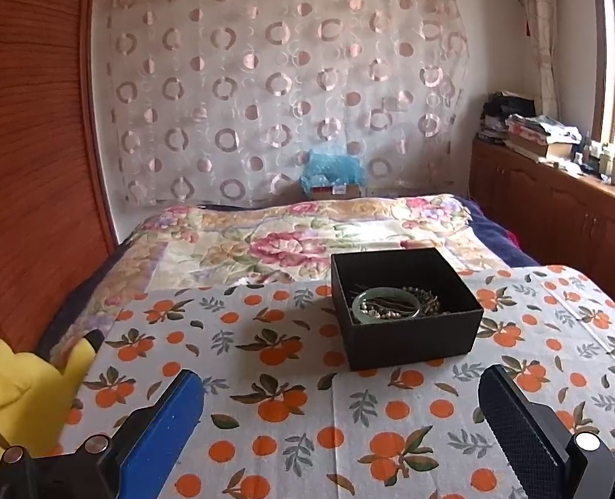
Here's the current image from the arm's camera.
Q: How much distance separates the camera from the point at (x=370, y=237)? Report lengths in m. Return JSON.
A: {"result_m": 1.24}
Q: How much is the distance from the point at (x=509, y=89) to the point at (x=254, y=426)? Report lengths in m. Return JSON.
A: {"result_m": 2.55}
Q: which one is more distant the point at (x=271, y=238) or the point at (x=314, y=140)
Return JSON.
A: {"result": "point at (x=314, y=140)"}
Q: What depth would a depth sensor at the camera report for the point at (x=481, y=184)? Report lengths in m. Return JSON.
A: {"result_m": 2.08}
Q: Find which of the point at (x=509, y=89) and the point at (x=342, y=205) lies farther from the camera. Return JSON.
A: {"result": "point at (x=509, y=89)"}
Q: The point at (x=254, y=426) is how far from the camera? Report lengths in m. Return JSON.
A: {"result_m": 0.25}
